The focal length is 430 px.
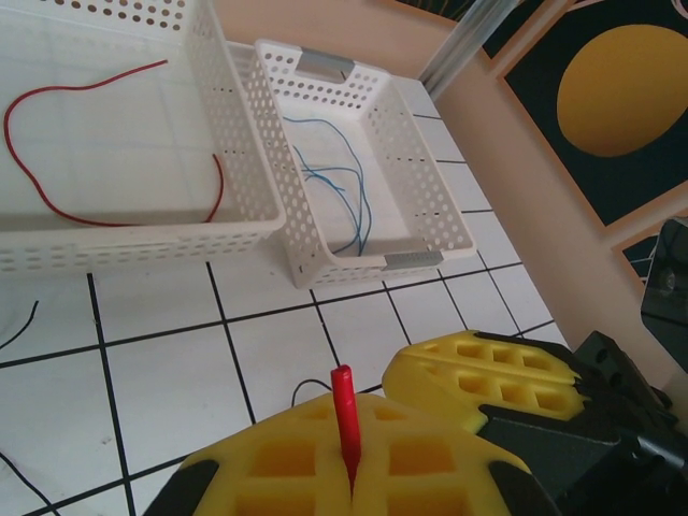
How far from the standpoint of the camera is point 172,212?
1.349 ft

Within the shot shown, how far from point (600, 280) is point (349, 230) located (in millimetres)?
412

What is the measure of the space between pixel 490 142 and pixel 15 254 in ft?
2.35

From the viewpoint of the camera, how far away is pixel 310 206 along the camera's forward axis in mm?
395

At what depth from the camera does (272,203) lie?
0.38 meters

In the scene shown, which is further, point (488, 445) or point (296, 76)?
point (296, 76)

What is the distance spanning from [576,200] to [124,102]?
640mm

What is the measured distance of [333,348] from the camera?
43.0 cm

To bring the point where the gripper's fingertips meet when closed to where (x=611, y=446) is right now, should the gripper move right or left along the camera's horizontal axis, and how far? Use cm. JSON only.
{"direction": "right", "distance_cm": 7.5}

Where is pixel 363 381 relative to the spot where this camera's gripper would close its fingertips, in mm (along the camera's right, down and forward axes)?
(21, 87, 334)

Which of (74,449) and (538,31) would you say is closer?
(74,449)

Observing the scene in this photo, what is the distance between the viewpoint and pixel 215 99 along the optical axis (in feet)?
1.53

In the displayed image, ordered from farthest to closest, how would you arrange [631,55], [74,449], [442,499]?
1. [631,55]
2. [74,449]
3. [442,499]

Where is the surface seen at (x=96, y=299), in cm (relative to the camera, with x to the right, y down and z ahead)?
(-19.9, 3.2, 34.2)

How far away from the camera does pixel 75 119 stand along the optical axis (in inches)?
16.03

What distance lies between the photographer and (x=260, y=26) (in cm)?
59.6

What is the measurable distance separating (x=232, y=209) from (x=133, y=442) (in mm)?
235

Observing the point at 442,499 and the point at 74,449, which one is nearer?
the point at 442,499

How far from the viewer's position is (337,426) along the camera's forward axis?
0.07 m

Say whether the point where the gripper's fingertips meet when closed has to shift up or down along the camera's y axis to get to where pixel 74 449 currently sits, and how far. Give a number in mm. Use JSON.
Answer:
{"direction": "down", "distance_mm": 96}

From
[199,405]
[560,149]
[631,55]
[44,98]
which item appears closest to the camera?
[199,405]

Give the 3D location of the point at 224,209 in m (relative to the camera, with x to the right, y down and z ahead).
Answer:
(-0.122, -0.053, 0.442)

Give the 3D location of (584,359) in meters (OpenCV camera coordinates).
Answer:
(0.102, 0.042, 0.177)

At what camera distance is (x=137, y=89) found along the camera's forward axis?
1.514ft

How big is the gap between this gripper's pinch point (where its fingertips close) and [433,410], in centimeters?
5.6

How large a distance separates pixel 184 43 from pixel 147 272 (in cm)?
31.5

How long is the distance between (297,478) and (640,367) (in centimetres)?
72.1
